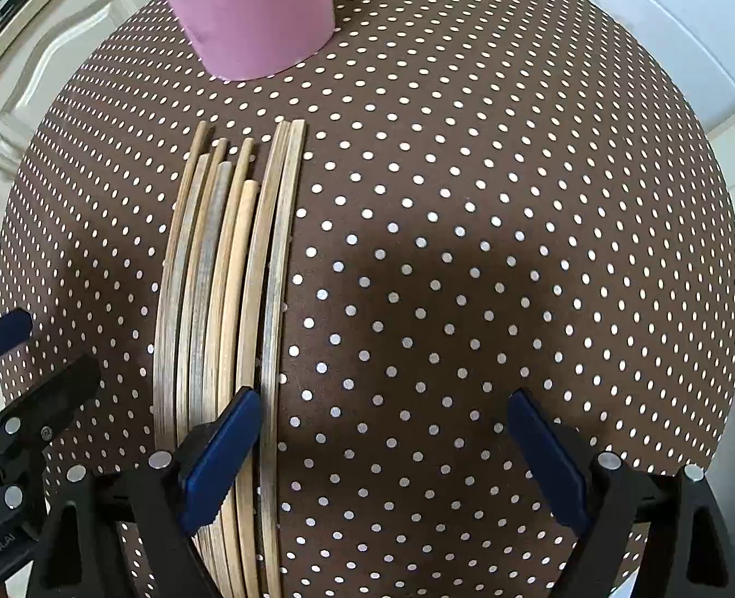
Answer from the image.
- range the spot at pixel (624, 315) to the wooden chopsticks at (226, 299): 168 mm
- lens-to-polka-dot tablecloth at (494, 217) distance: 128 mm
- distance camera to the wooden chopsticks at (226, 299): 122 mm
- Euclidean distance the spot at pixel (465, 389) to the polka-dot tablecloth at (494, 217): 69 mm
- the spot at pixel (564, 171) camera distance: 129 mm
- more distant of the spot at pixel (624, 315) / the spot at pixel (537, 52): the spot at pixel (537, 52)
- the spot at pixel (295, 444)–the spot at pixel (564, 171) distance: 164 mm
